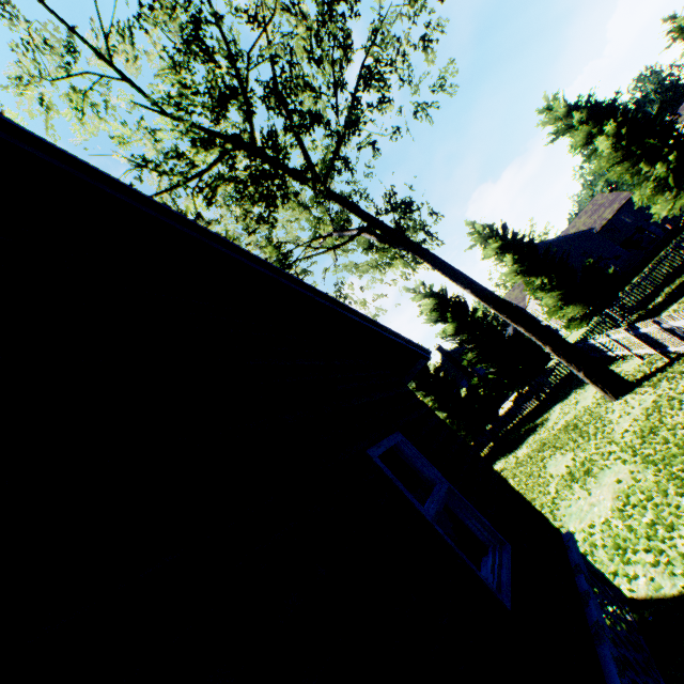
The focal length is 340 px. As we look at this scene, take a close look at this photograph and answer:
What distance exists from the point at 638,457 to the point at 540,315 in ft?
175

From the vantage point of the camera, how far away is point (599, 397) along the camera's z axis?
12.6 meters

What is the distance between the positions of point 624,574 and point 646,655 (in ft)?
4.32

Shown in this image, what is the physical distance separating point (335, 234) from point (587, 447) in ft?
47.6

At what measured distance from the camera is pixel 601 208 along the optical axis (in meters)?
52.6

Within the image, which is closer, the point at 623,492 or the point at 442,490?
the point at 442,490

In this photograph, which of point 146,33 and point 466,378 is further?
point 466,378

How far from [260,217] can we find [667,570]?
14.6 m

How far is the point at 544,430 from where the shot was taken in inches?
625

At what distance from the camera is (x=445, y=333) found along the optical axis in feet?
85.1

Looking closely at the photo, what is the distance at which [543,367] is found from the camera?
23.5 meters

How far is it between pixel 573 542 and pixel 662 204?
27.7 metres

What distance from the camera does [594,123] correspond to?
23.2m

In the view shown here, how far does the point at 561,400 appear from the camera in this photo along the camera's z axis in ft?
58.9

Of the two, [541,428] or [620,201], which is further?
[620,201]

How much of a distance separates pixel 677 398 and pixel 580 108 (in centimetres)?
2523

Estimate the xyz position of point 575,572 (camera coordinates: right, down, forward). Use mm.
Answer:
(2753, 2715, 4031)

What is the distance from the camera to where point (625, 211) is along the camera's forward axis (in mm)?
49531

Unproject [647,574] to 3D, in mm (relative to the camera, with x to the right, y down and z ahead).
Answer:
(4200, 3199, 4707)

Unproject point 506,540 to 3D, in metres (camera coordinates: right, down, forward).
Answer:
(1.72, 2.08, 3.59)

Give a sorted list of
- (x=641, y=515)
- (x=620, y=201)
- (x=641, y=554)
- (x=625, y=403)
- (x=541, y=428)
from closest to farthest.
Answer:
(x=641, y=554)
(x=641, y=515)
(x=625, y=403)
(x=541, y=428)
(x=620, y=201)

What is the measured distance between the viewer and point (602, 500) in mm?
7117

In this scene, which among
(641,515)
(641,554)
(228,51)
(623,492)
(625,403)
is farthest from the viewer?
(228,51)
